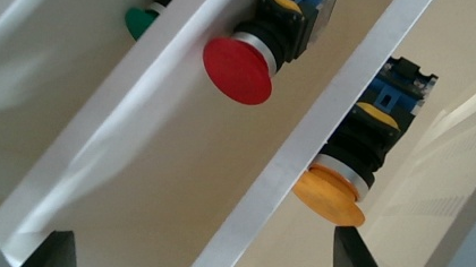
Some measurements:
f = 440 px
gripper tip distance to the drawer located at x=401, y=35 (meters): 0.11
